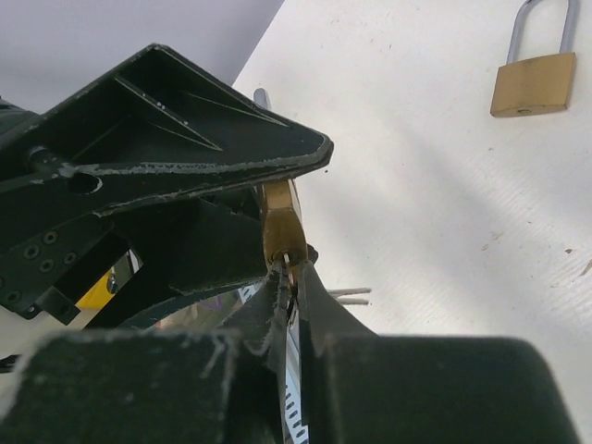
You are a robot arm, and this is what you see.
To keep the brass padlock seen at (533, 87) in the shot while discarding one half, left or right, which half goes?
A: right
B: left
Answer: B
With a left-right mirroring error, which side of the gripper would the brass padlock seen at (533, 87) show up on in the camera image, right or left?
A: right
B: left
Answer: B
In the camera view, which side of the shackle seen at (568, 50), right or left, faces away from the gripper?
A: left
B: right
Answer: B
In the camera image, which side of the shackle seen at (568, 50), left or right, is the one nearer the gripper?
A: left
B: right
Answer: A
